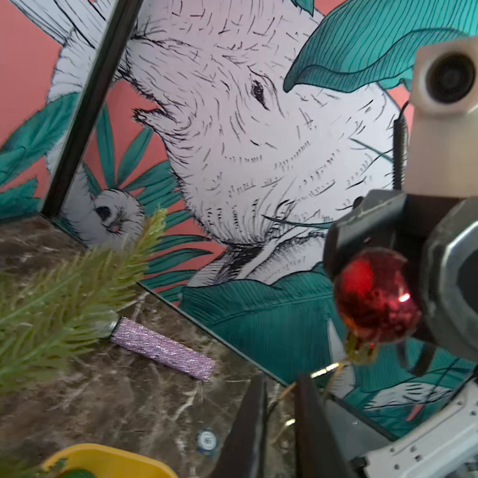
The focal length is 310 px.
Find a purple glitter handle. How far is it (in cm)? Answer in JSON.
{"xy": [132, 335], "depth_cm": 52.8}
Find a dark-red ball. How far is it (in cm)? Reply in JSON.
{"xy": [380, 312], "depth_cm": 8.5}
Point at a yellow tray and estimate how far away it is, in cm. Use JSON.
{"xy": [132, 475], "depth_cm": 35.6}
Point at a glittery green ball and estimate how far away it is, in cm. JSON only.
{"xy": [70, 477], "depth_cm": 32.1}
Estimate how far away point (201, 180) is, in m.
0.689
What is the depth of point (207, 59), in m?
0.636
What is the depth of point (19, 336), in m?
0.112
